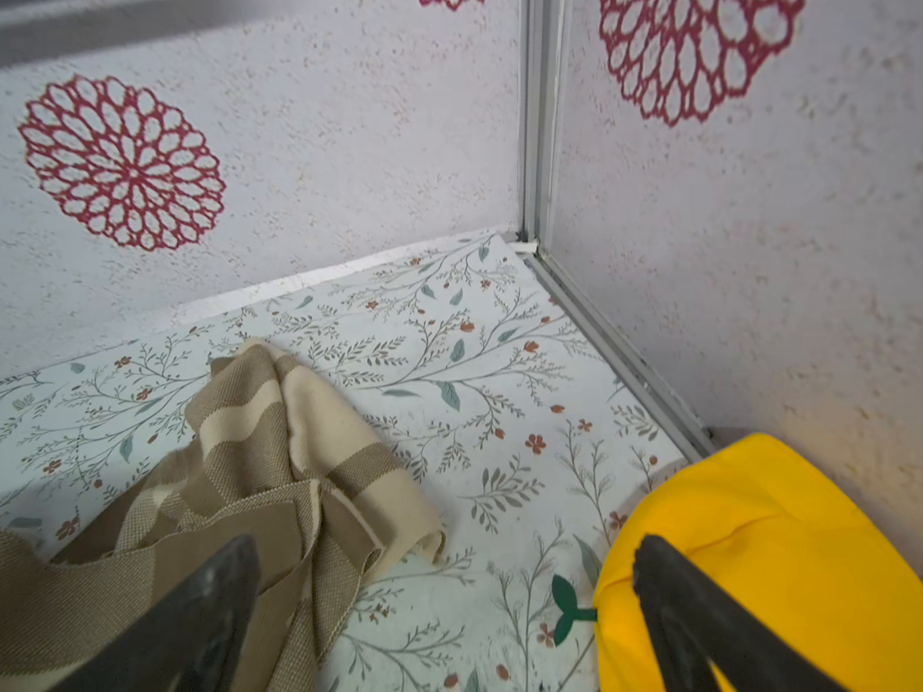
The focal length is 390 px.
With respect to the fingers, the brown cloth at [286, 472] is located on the left.
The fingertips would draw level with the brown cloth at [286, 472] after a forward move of one hundred sixty-three millimetres.
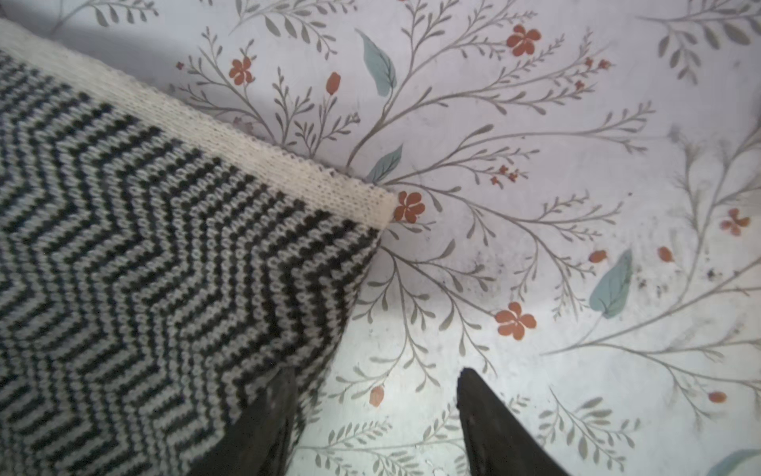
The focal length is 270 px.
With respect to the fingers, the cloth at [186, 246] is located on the left.
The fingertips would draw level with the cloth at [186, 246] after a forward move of fifty-two millimetres.
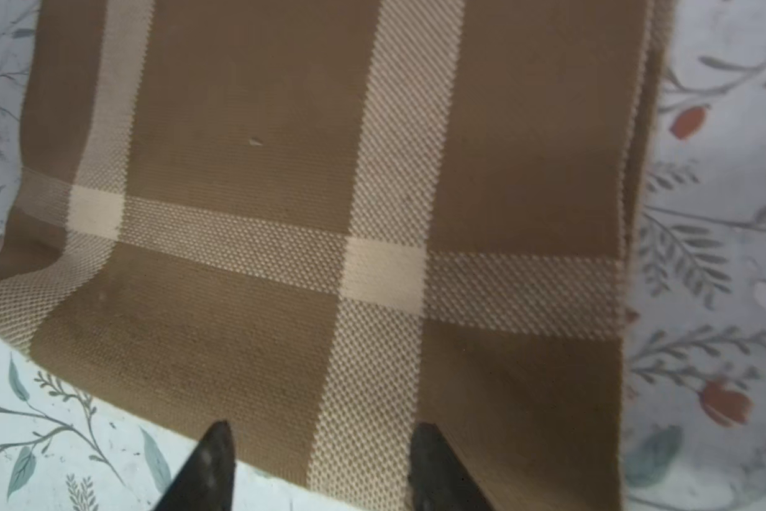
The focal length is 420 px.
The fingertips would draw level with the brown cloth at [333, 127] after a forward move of ninety-nine millimetres.
